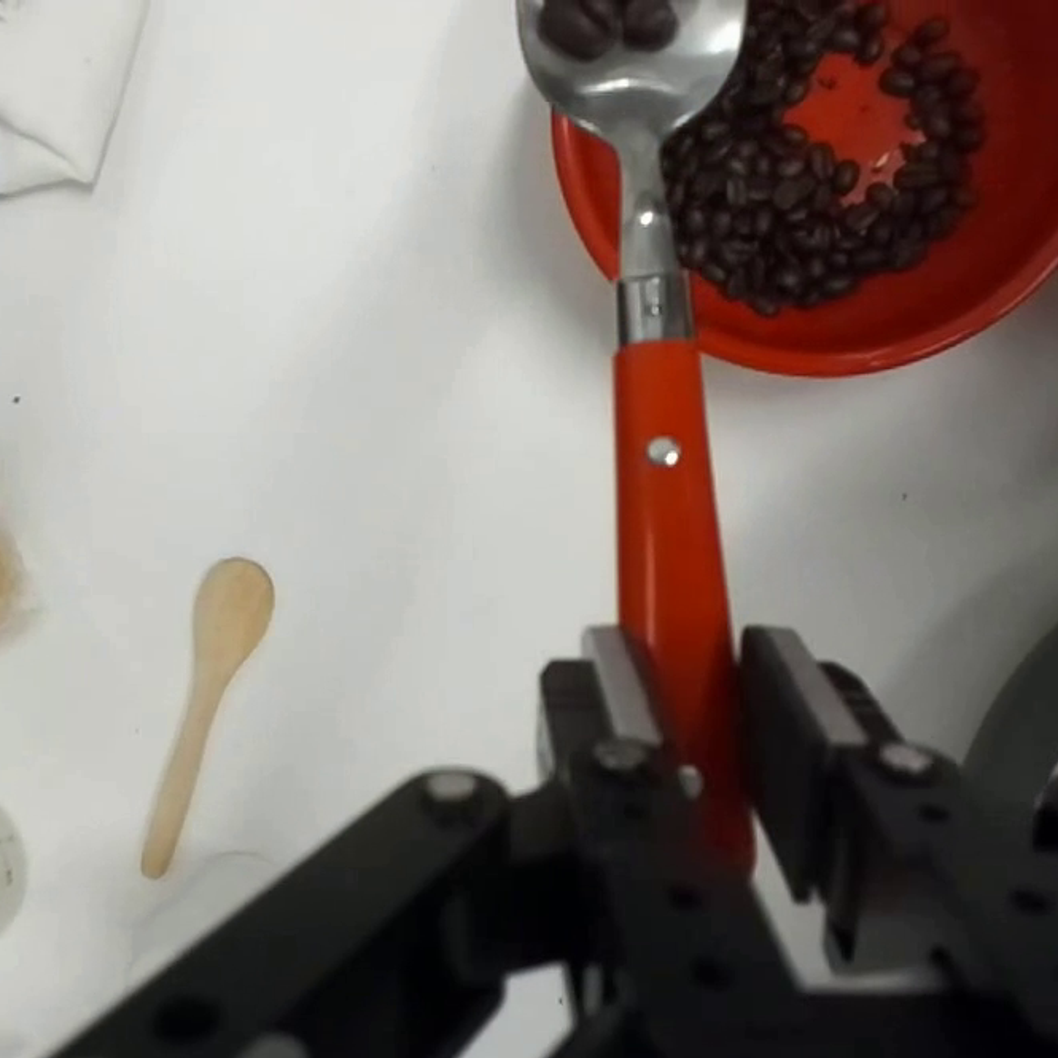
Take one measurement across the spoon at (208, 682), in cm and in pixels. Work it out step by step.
True size ~ 13.1 cm
Endpoints: (144, 874), (249, 560)
Size in pixels = sqrt((249 - 144)**2 + (874 - 560)**2) = 331 px
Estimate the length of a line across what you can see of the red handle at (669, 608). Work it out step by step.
True size ~ 1.6 cm
Endpoints: (619, 615), (726, 602)
Size in pixels = sqrt((726 - 619)**2 + (615 - 602)**2) = 108 px
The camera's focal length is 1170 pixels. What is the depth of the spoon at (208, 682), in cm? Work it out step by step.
Distance from the camera = focal length * true size / size in pixels = 1170 * 13.1 / 331 = 46.3 cm
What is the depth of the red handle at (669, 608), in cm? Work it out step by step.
Distance from the camera = focal length * true size / size in pixels = 1170 * 1.6 / 108 = 17.3 cm
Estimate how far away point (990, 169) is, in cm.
37.0
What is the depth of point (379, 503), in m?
0.43
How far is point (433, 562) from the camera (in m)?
0.43
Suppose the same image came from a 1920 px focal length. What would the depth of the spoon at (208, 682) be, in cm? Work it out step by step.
Distance from the camera = focal length * true size / size in pixels = 1920 * 13.1 / 331 = 76.0 cm
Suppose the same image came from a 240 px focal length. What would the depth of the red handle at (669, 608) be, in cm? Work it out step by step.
Distance from the camera = focal length * true size / size in pixels = 240 * 1.6 / 108 = 3.6 cm
